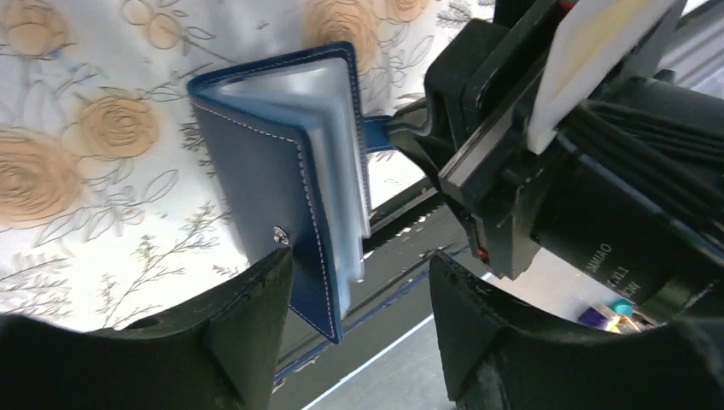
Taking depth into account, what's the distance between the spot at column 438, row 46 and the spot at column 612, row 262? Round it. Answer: 16 centimeters
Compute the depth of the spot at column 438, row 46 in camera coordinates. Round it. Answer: 21 centimeters
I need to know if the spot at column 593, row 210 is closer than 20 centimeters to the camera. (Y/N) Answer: Y
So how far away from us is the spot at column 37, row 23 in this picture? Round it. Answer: 12 centimeters
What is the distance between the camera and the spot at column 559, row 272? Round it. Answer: 47 centimeters
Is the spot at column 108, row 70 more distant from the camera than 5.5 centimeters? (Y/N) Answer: Y
